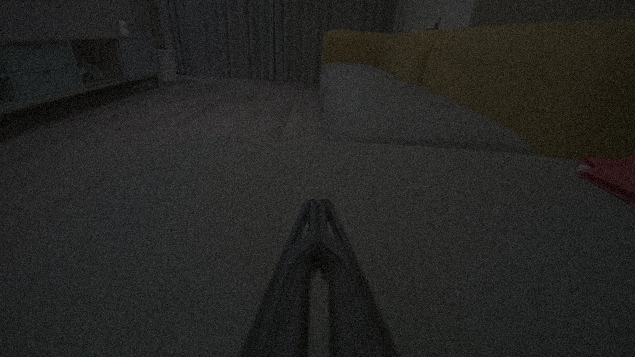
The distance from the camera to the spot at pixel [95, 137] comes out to 1.32 metres.
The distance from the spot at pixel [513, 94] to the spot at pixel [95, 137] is 2.00 metres.
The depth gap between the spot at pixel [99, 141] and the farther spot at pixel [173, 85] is 1.40 metres.
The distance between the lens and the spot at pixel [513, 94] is 0.80 metres.
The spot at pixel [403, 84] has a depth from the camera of 1.31 metres.
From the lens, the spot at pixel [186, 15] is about 3.08 metres away.
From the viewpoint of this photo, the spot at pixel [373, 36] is 2.49 metres away.
